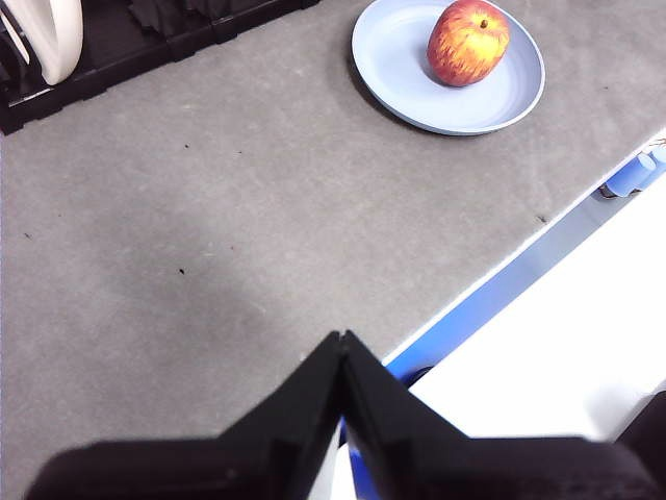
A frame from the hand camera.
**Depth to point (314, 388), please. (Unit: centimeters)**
9.6 cm

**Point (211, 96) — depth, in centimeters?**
45.1 cm

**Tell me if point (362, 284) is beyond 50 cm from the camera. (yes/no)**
No

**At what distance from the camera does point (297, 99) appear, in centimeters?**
46.2 cm

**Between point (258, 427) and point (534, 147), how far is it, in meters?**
0.460 m

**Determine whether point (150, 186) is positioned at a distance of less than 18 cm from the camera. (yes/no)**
No

